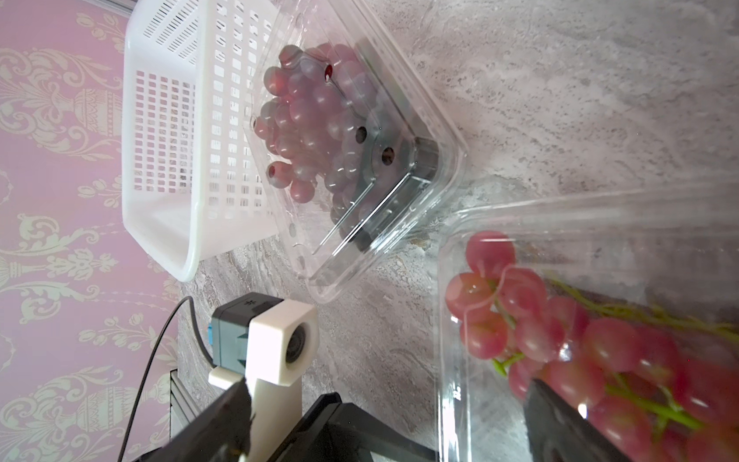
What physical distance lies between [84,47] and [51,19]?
4.9 centimetres

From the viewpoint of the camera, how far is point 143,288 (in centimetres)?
66.4

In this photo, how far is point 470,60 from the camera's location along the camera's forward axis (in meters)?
0.183

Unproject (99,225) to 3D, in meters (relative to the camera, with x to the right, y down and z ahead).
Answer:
(-0.531, -0.010, 0.607)

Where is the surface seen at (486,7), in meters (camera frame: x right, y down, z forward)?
(0.071, -0.126, 0.175)

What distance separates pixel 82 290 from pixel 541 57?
2.649 feet

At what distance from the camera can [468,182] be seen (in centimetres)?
18.4

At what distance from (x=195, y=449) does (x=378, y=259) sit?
17.6 centimetres

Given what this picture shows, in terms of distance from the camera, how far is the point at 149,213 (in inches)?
17.69

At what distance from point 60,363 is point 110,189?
317mm

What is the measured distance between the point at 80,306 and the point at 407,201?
748mm

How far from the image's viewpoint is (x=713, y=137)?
11.1 centimetres

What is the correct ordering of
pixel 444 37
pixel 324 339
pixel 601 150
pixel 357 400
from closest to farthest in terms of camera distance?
pixel 601 150, pixel 444 37, pixel 357 400, pixel 324 339

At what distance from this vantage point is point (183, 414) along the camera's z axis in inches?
25.17

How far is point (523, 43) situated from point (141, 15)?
445 millimetres

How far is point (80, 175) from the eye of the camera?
0.582 meters

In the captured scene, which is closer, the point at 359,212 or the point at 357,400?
the point at 359,212

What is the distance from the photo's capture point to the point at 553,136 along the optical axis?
151 mm

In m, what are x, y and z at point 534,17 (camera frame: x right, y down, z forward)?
(0.090, -0.108, 0.156)

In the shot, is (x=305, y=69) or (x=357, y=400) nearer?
(x=305, y=69)

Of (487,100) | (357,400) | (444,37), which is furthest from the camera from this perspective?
(357,400)

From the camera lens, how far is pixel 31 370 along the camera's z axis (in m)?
0.558

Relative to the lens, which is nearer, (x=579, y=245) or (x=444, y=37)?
(x=579, y=245)
